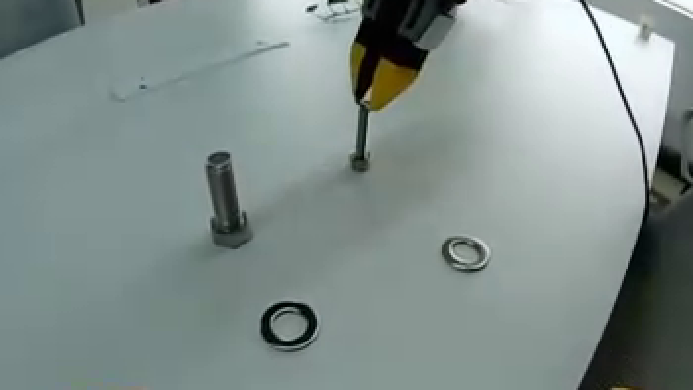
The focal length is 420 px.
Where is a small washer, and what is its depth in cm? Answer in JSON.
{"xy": [290, 345], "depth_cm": 22.8}
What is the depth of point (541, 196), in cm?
35.9
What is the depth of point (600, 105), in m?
0.563
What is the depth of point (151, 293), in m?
0.245
